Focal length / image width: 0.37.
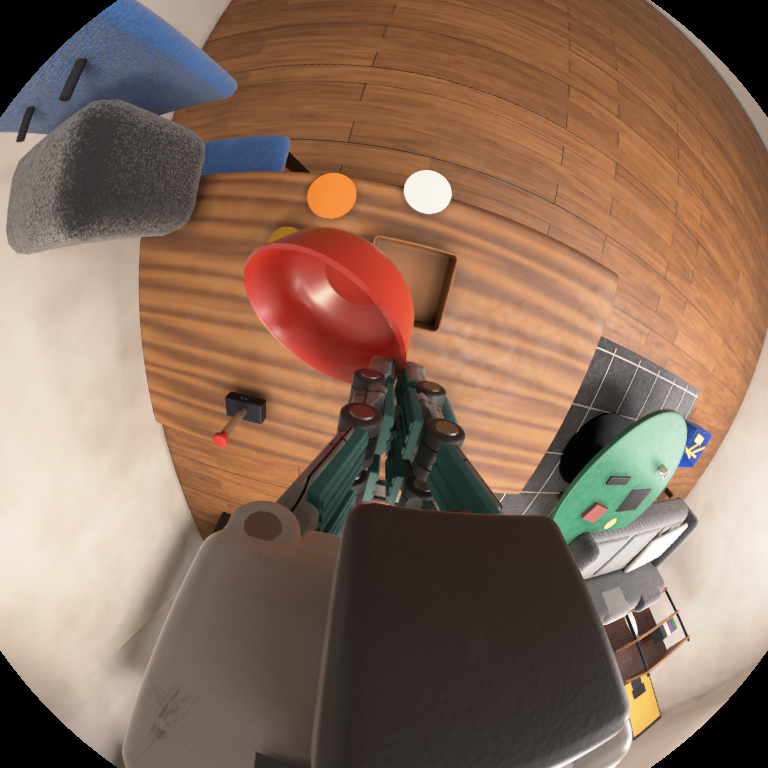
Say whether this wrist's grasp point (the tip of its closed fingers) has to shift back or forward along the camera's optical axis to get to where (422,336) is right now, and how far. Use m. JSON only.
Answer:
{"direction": "forward", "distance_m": 0.370}

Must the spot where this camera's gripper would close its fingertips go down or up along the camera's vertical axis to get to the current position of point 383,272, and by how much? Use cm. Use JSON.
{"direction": "up", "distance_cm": 6.5}

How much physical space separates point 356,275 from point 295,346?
0.105 meters

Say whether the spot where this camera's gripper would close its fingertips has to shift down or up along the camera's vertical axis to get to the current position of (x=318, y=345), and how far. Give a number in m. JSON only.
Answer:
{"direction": "up", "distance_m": 0.043}

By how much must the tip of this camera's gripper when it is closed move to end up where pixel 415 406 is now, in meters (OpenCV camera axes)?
(0.009, -0.006, -0.040)

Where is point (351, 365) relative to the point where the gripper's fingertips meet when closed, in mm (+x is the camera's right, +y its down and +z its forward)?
(-26, -28, 47)

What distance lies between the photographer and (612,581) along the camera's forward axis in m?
1.616

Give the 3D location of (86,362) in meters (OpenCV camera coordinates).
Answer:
(-1.466, -0.106, 0.826)

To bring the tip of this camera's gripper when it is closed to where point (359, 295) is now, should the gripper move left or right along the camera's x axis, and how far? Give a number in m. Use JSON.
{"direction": "left", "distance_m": 0.019}

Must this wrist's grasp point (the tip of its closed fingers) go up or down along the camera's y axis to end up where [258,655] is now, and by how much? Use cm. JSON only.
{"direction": "down", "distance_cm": 2.3}

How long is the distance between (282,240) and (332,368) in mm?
104

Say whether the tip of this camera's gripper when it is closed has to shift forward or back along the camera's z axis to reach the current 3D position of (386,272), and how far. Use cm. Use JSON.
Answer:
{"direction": "back", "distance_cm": 2.7}

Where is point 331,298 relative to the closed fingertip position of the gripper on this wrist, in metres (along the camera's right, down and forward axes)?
(-0.040, -0.076, 0.044)

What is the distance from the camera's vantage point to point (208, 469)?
1741mm

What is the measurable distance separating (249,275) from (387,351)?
98 millimetres

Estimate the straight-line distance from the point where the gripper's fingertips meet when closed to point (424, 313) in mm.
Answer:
380

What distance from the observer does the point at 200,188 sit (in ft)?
1.253

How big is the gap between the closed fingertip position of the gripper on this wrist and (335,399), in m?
0.444

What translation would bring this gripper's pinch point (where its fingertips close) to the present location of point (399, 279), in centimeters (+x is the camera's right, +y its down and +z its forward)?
(0.5, -6.5, -1.9)

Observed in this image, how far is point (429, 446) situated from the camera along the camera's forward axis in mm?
94
